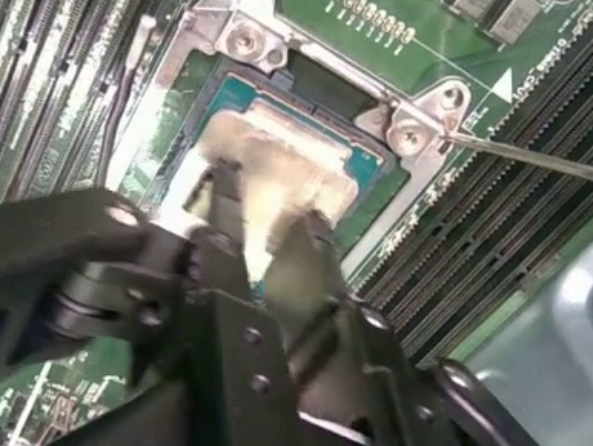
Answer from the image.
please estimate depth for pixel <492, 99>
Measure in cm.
about 15.8 cm
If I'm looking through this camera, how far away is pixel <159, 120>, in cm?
about 15.2 cm
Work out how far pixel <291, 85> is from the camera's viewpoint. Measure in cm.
about 14.9 cm
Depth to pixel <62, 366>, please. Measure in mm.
about 193 mm
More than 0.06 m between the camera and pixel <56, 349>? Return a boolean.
true
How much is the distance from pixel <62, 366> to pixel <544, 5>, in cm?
about 17.1 cm
